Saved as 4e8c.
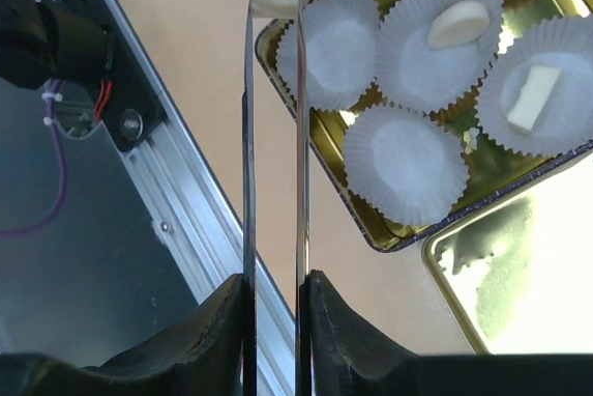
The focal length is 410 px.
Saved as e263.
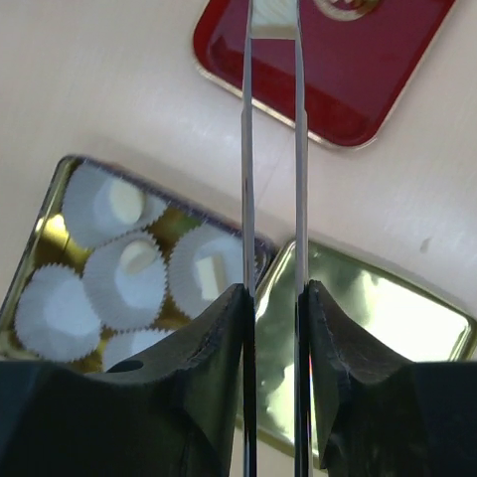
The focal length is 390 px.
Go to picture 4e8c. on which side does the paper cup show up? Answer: right
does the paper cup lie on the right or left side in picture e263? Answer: left
